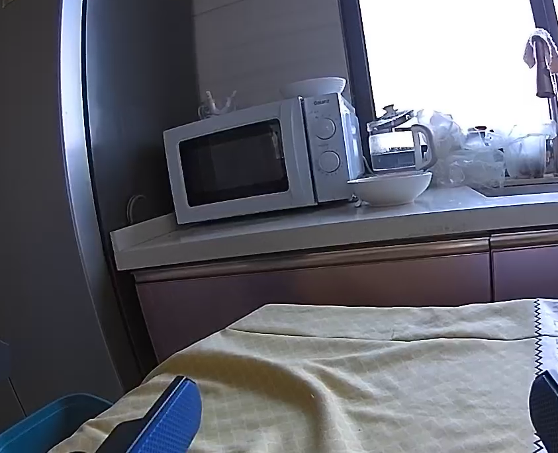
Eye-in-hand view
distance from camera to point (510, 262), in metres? 0.607 m
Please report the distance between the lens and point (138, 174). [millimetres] 980 mm
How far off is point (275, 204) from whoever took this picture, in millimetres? 921 mm
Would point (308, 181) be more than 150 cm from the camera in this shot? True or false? false
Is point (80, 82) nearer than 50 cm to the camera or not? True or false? false
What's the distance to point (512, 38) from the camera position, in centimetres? 110.9 cm
